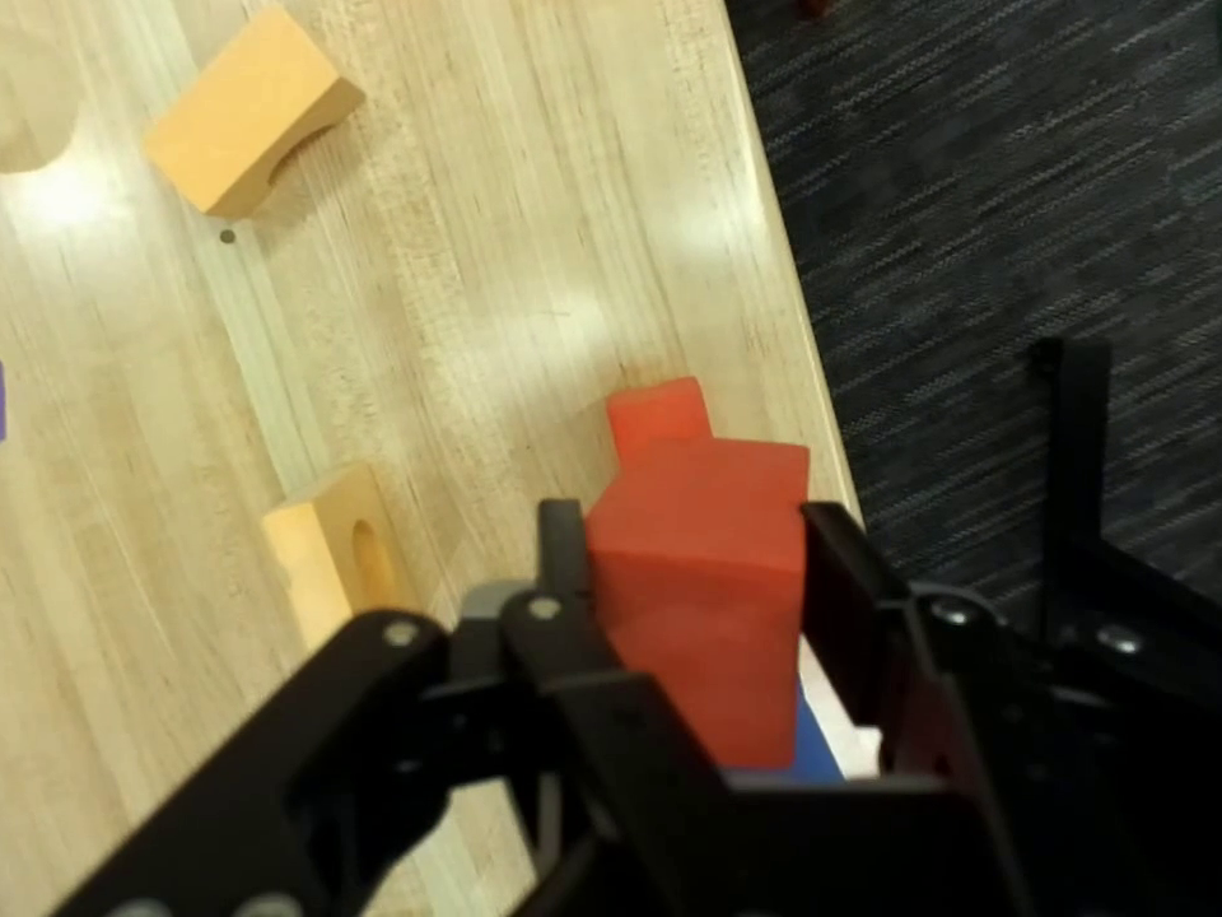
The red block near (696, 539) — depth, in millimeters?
156
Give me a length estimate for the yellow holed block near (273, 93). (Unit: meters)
0.076
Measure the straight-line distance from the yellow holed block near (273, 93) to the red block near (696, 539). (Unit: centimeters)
27.1
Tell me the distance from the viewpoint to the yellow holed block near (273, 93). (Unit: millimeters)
347
